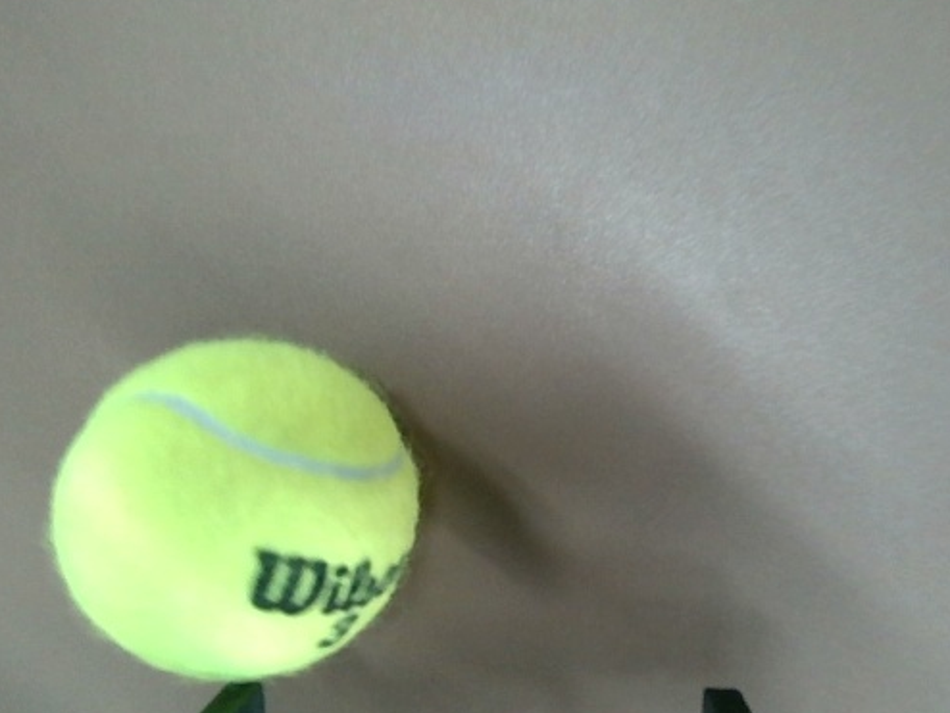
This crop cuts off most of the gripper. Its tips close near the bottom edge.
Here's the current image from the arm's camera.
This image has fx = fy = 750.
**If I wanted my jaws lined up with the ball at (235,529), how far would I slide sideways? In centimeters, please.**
Left by 3.9cm.

